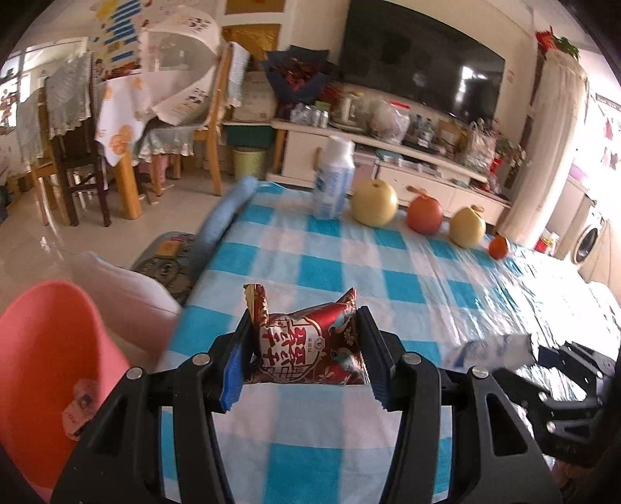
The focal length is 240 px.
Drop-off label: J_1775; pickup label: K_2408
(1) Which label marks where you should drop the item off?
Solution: The item should be dropped off at label J_1775.
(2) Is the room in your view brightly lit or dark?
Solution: Brightly lit
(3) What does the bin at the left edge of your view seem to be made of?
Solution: The bin seems to be made of plastic.
(4) How much distance separates the camera from point 292,215 (meters)?
Solution: Close to 0.389 m.
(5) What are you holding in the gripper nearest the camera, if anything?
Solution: I am holding a shiny red packet with printed designs between the black jaws.
(6) Is it more than 0.2 m from the camera to point 331,325?
Solution: no
(7) Who's closer to the camera, point 295,225 or the red wrapper located at 311,345?
Solution: Should be the red wrapper located at 311,345.
(8) Checking: how far is the red wrapper located at 311,345 from point 392,420 (meters)?
Solution: approx 0.139 m
